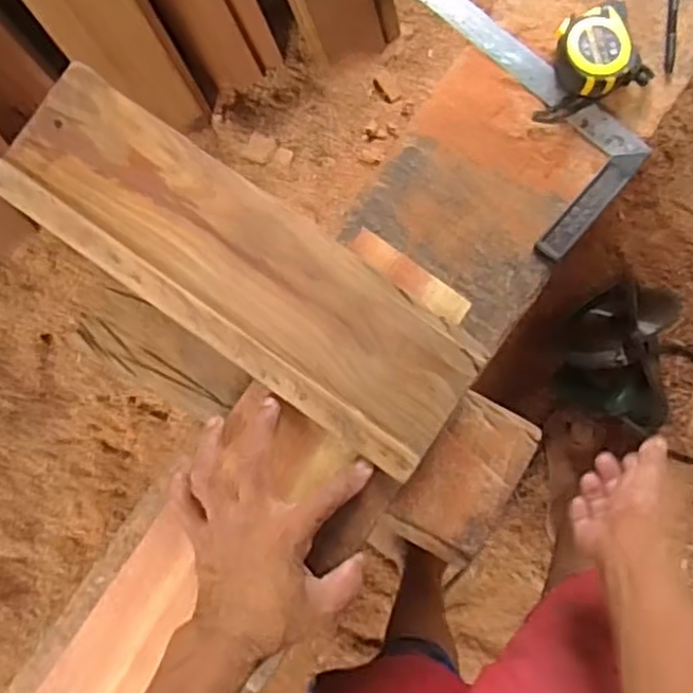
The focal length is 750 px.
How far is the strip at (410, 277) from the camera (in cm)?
57.1
